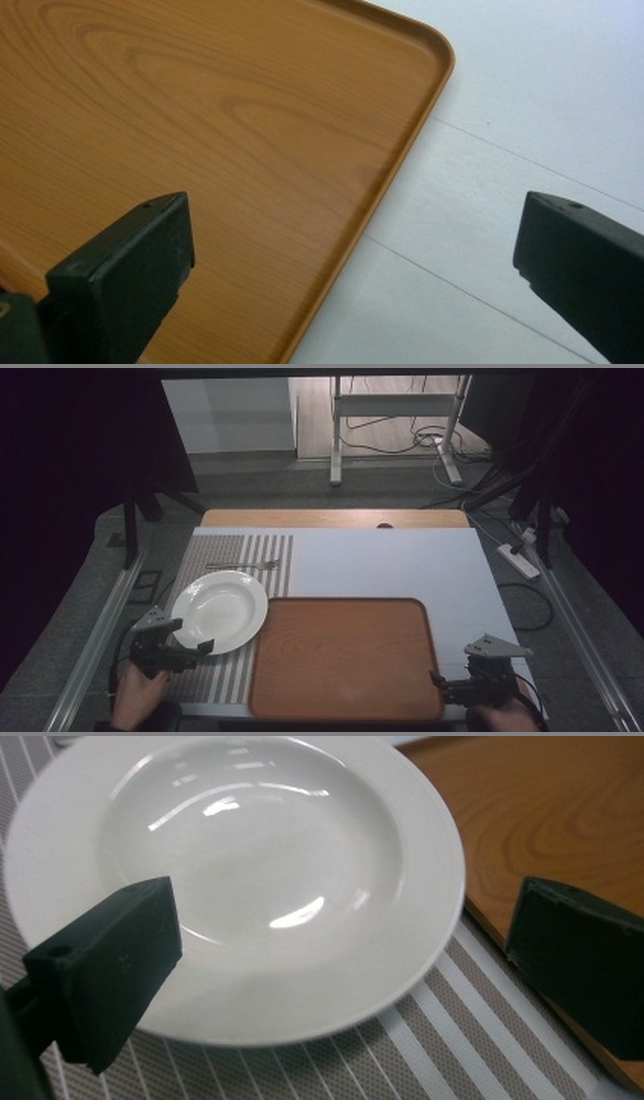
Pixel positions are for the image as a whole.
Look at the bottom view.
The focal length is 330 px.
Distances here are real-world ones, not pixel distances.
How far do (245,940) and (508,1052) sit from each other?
140 mm

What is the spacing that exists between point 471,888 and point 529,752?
173mm

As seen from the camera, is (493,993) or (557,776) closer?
(493,993)

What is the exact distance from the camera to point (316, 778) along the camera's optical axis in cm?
21.1

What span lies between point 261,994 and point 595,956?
0.336 feet

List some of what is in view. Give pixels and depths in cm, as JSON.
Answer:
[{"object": "empty wood-grain tray", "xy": [555, 804], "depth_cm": 25.2}, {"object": "grey striped placemat", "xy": [456, 1038], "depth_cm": 16.0}, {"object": "white deep plate", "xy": [251, 850], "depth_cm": 18.7}]

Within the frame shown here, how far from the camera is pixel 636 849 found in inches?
9.45

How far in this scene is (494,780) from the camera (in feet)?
0.843

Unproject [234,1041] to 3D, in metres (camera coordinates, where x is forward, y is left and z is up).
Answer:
(0.114, 0.030, -0.043)

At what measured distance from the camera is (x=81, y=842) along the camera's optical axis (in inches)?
5.87

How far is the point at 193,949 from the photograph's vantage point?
149 mm

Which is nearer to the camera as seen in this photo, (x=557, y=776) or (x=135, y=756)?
(x=135, y=756)

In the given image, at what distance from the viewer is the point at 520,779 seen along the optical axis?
26.3 cm

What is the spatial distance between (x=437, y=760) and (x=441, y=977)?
180mm

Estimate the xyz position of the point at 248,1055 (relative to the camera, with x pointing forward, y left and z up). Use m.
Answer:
(0.143, 0.032, -0.060)

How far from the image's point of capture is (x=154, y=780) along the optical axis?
0.184 m

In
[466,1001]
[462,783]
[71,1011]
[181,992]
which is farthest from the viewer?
[462,783]

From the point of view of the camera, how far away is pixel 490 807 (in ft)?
0.790
